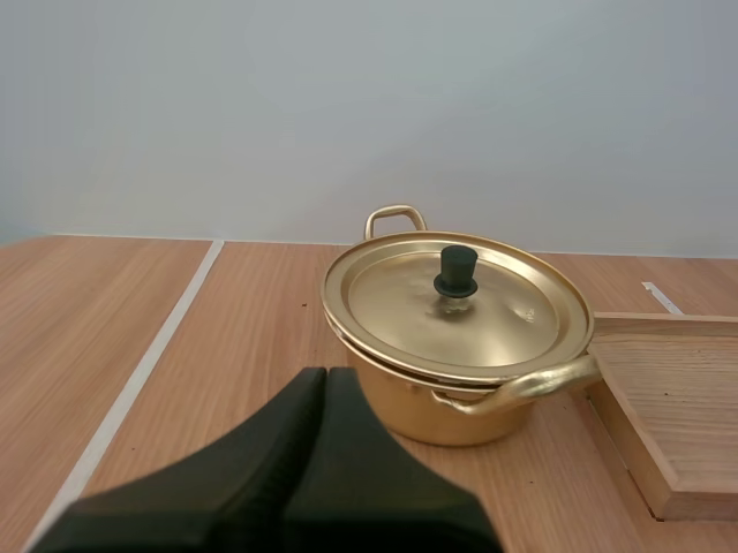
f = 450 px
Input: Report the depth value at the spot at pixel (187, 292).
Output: Roughly 406 millimeters.
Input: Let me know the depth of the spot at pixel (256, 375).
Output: Looks like 320 millimeters.
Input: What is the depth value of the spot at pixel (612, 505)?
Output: Looks like 246 millimeters.
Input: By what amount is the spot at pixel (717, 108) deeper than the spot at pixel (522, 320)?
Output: I'd say 157 millimeters.
